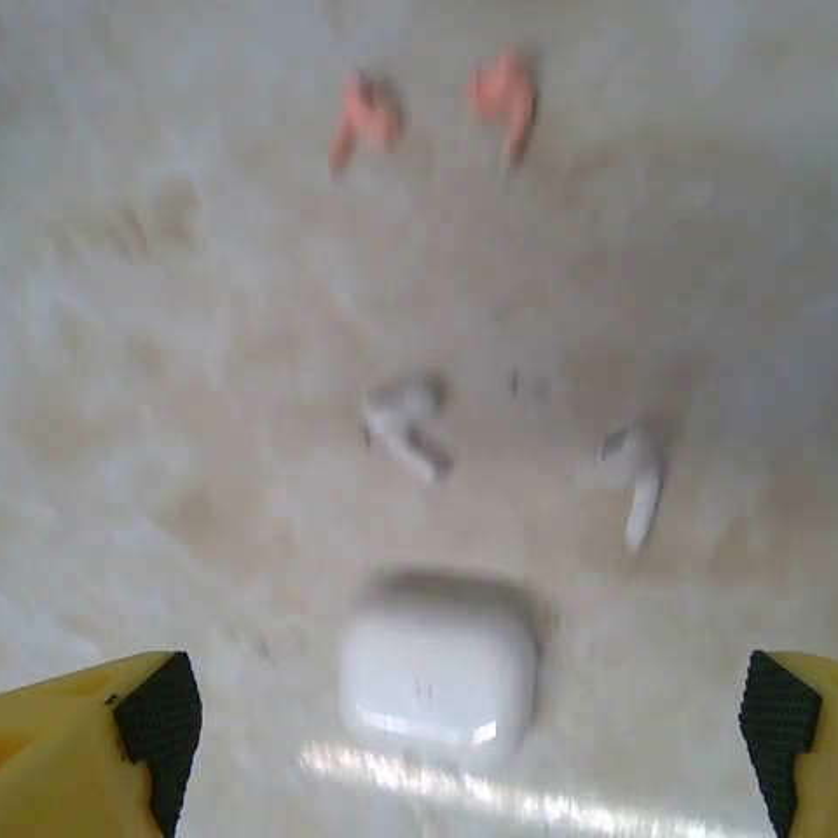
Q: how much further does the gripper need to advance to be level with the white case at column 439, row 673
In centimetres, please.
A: Around 7.8 cm forward.
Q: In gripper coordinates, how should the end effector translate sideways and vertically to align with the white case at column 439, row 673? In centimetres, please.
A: Go 0.9 cm left and 7.7 cm down.
